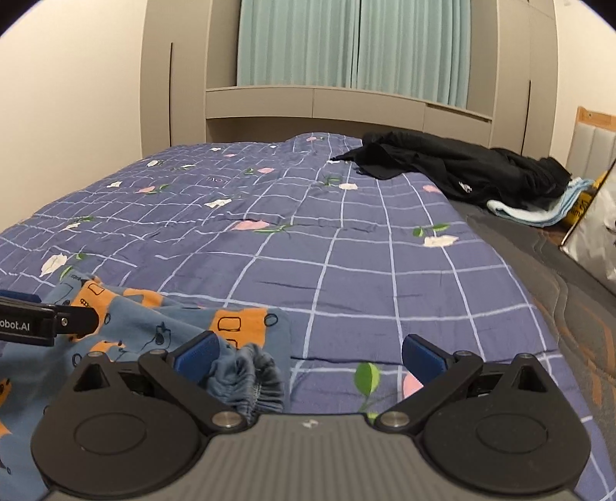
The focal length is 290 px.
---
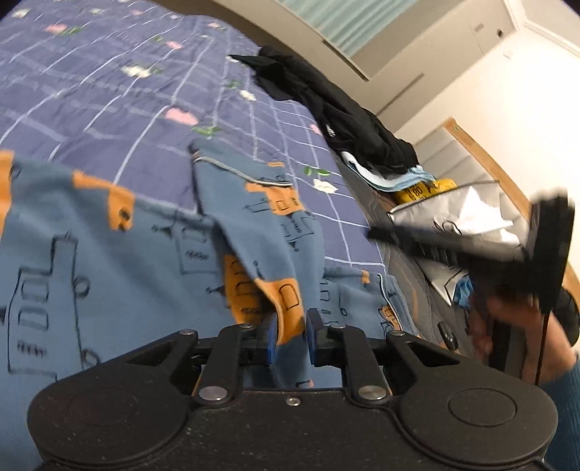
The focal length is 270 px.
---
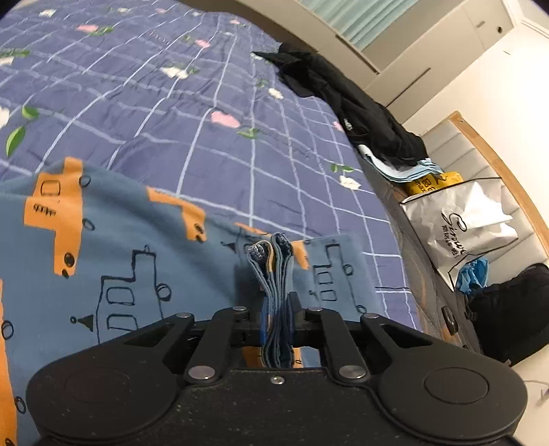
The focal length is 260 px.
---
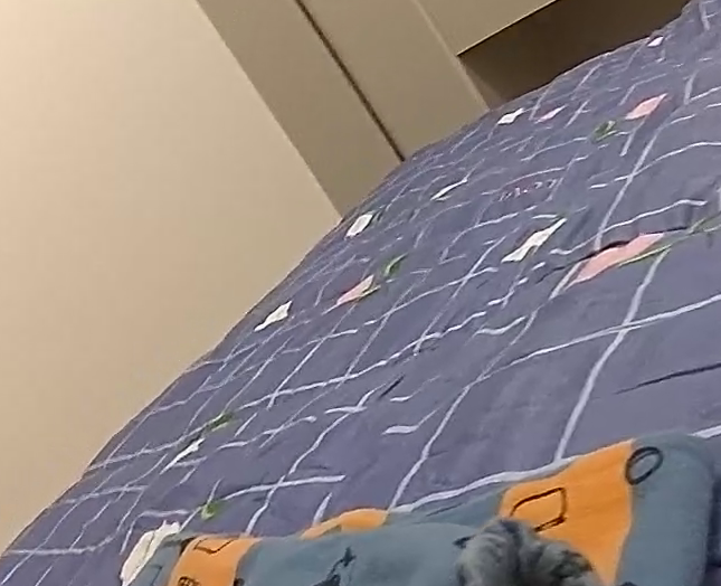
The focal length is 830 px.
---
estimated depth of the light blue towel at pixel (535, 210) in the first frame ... 621 mm.
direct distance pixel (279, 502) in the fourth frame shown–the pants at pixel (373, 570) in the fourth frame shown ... 226 mm.
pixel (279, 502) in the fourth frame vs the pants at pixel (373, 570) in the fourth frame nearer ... The pants at pixel (373, 570) in the fourth frame.
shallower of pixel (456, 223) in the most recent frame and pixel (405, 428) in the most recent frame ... Pixel (405, 428) in the most recent frame.
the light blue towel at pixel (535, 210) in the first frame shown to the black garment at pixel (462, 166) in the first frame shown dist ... 257 mm.
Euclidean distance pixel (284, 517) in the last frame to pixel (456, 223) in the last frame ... 392 mm.
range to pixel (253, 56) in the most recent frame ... 2173 mm.
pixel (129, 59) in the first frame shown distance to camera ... 1232 mm.
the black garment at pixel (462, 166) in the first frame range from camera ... 701 mm.
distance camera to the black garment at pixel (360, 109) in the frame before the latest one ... 790 mm.
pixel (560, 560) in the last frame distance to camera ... 116 mm.
